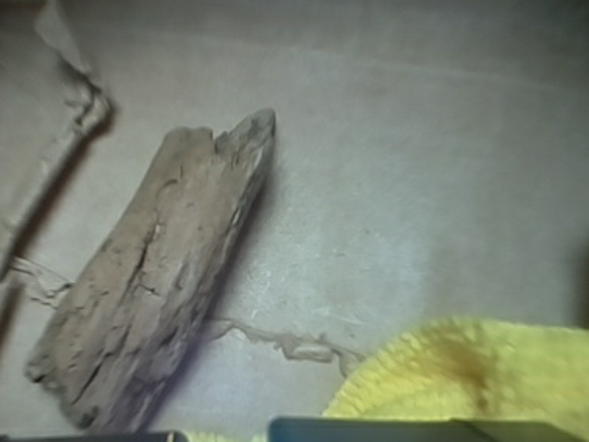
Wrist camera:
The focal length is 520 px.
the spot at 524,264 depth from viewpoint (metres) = 0.098
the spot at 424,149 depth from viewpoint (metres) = 0.106
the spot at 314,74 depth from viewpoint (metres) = 0.110
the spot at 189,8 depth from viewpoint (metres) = 0.112
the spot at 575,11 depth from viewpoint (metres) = 0.112
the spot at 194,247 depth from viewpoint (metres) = 0.082
